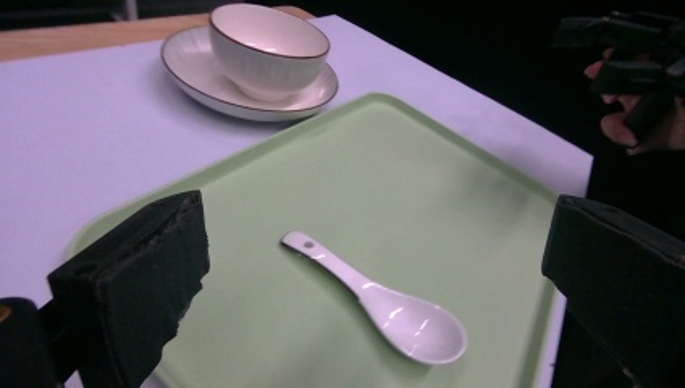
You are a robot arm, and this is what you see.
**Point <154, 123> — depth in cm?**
approximately 30.5 cm

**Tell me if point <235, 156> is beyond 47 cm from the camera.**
no

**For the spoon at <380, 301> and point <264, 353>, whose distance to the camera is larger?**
the spoon at <380, 301>

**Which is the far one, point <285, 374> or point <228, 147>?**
point <228, 147>

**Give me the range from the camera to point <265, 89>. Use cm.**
approximately 33.3 cm

